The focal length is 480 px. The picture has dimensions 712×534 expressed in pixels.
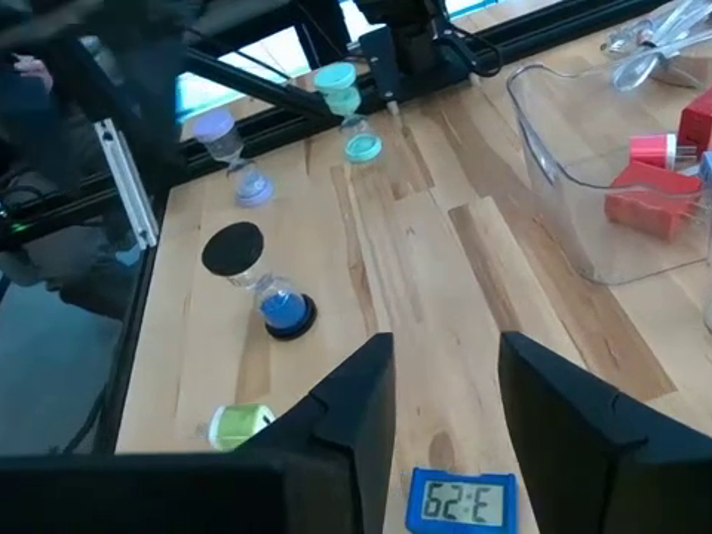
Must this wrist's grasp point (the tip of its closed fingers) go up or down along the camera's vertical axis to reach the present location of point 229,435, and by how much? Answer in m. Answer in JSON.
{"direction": "down", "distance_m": 0.097}

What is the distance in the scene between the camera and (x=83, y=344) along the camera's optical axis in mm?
1796

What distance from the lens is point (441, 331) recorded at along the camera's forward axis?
14.37 inches

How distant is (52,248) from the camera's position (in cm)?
115.7

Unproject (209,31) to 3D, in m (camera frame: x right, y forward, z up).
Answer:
(-0.262, 0.898, 0.427)

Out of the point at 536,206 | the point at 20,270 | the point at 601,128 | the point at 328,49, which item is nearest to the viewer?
the point at 536,206

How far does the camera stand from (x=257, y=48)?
0.941 metres

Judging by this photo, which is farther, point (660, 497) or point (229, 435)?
point (229, 435)

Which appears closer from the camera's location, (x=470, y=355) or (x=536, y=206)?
(x=470, y=355)

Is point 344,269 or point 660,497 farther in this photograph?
point 344,269

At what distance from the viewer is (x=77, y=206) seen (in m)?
0.662

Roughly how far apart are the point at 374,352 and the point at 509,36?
642mm

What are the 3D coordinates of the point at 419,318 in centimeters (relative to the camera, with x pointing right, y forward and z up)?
(5.1, 38.0, -4.1)

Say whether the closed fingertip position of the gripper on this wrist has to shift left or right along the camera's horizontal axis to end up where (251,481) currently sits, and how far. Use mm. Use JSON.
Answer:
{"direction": "left", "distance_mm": 31}

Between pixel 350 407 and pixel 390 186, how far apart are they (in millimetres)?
448

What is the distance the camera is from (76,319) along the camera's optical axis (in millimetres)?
1908

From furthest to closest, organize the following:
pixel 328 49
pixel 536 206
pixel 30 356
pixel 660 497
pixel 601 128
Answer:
pixel 30 356 > pixel 328 49 > pixel 601 128 > pixel 536 206 > pixel 660 497

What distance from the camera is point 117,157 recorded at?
1.903 feet

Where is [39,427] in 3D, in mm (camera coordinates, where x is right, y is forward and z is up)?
(-983, 1606, -504)

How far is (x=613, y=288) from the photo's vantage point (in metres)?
0.335

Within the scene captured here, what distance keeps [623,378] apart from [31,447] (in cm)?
177.7

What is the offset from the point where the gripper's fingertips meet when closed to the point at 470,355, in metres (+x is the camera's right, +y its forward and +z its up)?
(0.062, 0.236, -0.046)

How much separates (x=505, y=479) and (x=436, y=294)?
0.159 m

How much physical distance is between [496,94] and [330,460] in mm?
572

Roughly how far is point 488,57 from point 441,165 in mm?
192

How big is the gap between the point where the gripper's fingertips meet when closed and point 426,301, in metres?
0.284

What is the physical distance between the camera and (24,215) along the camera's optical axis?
69.0 centimetres
